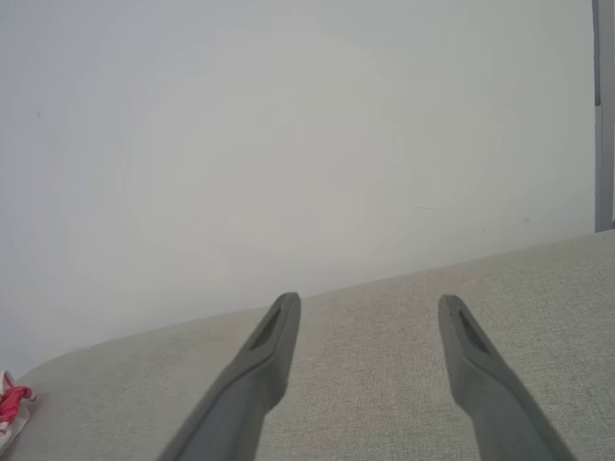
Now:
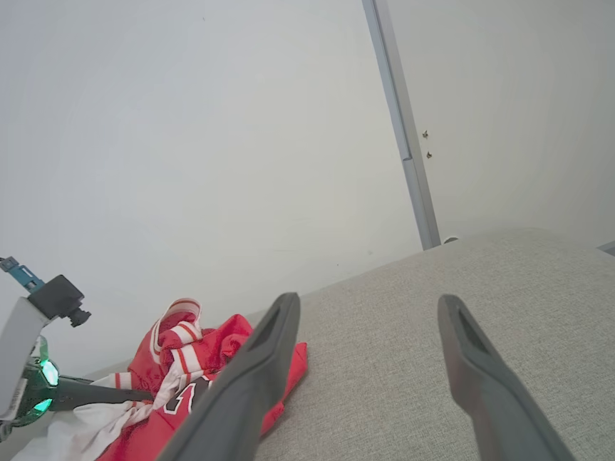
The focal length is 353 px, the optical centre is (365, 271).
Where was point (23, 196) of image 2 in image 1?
[184, 148]
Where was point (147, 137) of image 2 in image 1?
[299, 84]
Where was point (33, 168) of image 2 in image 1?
[192, 119]
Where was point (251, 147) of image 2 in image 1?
[406, 94]
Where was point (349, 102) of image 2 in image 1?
[532, 32]
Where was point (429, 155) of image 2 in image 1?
out of view
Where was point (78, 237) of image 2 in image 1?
[230, 191]
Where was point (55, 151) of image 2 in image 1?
[211, 101]
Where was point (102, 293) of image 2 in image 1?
[249, 247]
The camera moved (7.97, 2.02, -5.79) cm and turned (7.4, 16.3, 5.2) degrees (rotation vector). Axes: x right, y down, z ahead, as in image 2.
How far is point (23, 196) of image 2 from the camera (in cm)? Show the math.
In image 1: (184, 148)
Lens distortion: too large to triangulate
Estimated depth ≈ 51.9 cm
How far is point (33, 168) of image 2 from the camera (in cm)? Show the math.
In image 1: (192, 119)
Lens distortion: too large to triangulate
Estimated depth ≈ 51.1 cm
